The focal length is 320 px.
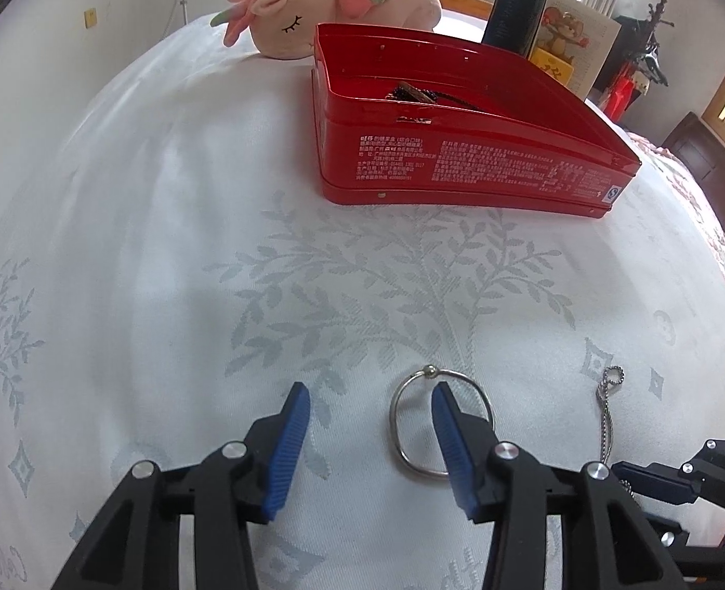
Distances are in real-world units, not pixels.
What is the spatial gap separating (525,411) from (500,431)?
0.055 feet

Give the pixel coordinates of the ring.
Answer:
[394, 411]

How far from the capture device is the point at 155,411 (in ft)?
0.363

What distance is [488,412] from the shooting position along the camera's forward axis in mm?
125

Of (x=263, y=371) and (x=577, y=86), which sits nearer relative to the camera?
(x=263, y=371)

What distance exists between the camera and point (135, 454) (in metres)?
0.099

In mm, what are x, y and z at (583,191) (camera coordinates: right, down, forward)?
(164, -80, 189)

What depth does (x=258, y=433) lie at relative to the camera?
0.085 m

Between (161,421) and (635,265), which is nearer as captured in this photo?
(161,421)

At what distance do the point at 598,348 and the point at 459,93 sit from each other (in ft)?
1.016

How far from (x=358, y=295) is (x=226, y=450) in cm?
9.3

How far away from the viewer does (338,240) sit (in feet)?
0.545

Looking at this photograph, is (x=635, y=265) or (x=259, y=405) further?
(x=635, y=265)

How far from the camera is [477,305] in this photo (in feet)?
0.504

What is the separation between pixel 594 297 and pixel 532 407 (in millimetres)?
96

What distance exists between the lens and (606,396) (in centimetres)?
13.2

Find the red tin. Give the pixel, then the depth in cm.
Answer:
[452, 178], 17.3 cm

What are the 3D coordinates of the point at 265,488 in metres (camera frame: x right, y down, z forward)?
(-0.025, 0.048, 0.067)

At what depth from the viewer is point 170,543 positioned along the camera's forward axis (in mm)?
50
